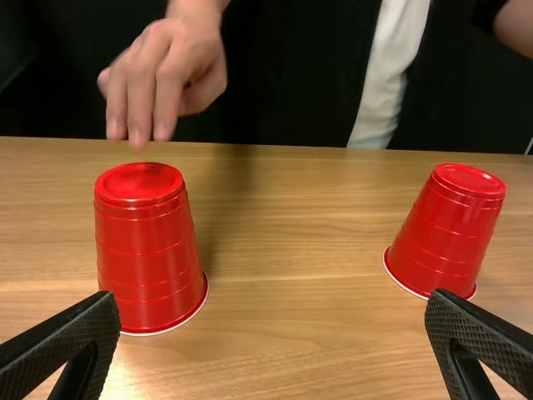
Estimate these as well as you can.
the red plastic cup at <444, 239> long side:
5.3 inches
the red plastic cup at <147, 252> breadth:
2.9 inches
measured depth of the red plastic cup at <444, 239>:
12.1 inches
